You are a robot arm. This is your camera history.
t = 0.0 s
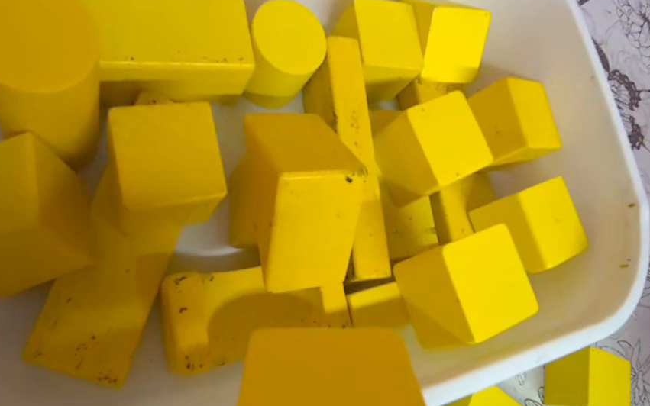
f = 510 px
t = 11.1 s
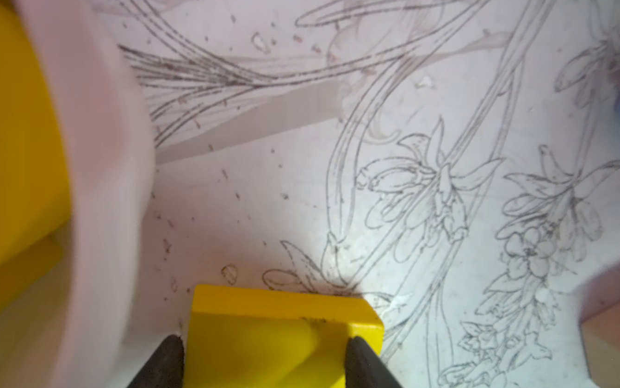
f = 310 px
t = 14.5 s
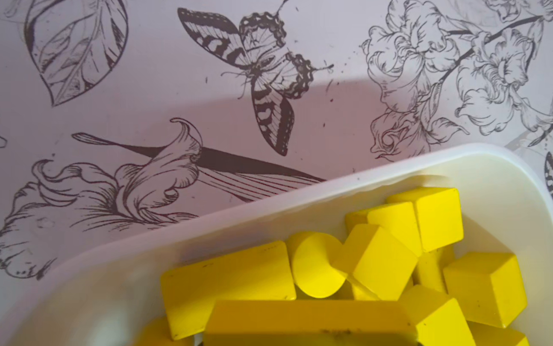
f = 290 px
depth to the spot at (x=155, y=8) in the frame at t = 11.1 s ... 3.2 inches
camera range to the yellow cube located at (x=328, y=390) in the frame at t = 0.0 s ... 3.3 inches
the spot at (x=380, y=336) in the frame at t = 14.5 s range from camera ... 2.9 inches
